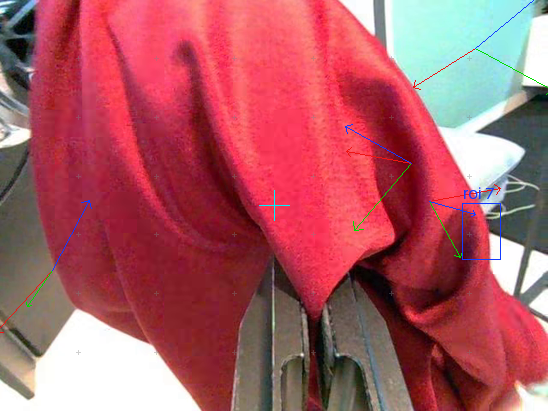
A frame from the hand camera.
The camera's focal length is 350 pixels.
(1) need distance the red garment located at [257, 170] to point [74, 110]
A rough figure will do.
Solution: approximately 7 centimeters
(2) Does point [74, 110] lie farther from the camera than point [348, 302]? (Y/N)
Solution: Y
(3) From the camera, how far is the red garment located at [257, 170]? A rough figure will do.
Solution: approximately 8 centimeters
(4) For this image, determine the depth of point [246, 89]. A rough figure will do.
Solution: approximately 8 centimeters
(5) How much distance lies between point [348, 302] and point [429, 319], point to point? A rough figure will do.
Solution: approximately 3 centimeters
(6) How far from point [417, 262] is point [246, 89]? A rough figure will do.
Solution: approximately 6 centimeters
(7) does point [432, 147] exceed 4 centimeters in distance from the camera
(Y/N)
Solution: Y
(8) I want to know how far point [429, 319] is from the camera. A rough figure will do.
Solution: approximately 9 centimeters
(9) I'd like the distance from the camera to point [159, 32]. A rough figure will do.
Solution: approximately 9 centimeters
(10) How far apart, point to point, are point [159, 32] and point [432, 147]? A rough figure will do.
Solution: approximately 7 centimeters
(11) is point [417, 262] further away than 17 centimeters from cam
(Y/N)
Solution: N
